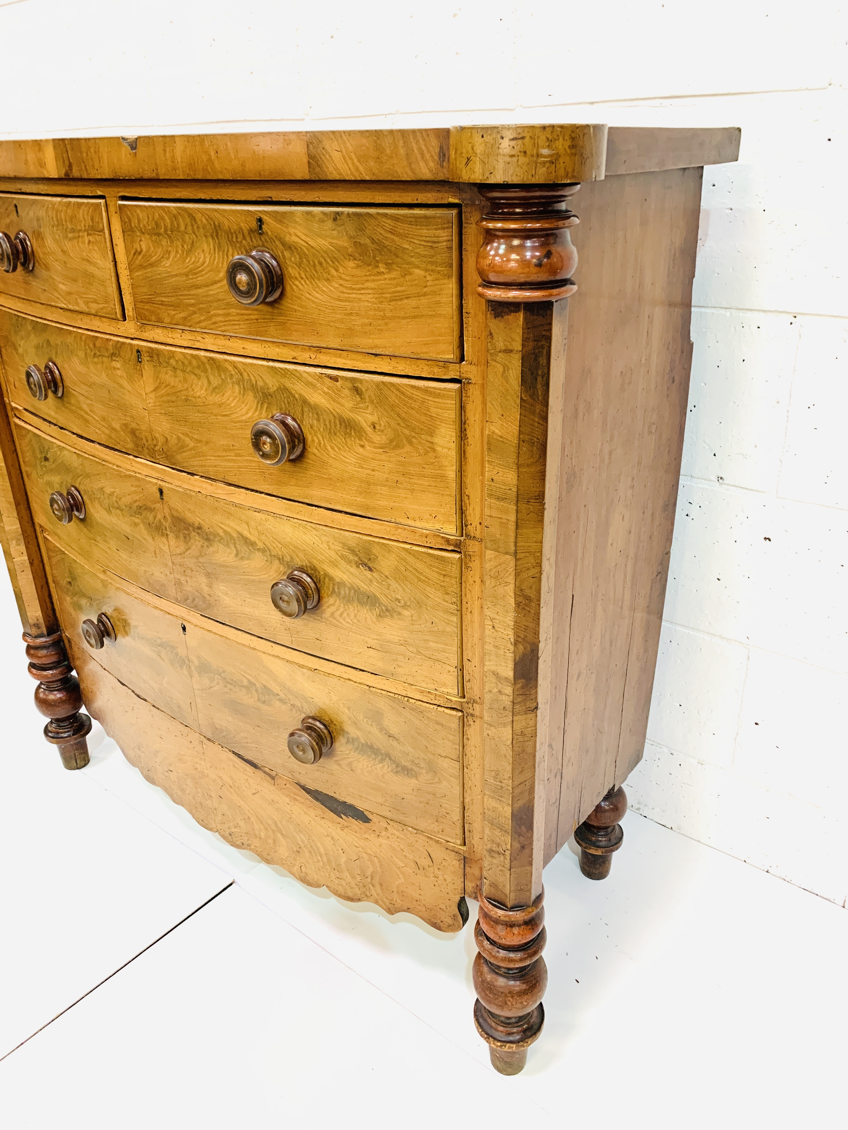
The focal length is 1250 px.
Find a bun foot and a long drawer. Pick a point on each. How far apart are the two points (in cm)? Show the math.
Bun foot: at (509, 981), depth ≈ 173.6 cm
Long drawer: at (261, 557), depth ≈ 174.3 cm
Gap across the image ≈ 68.4 cm
Depth gap = 174.3 − 173.6 = 0.7 cm
Straight-line distance = √(gap across the image² + depth gap²) = √(68.4² + 0.7²) = 68.4 cm
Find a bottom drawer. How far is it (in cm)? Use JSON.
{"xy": [269, 702], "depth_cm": 183.7}
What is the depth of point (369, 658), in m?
1.682
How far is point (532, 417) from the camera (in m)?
1.429
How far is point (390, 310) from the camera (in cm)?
147.8
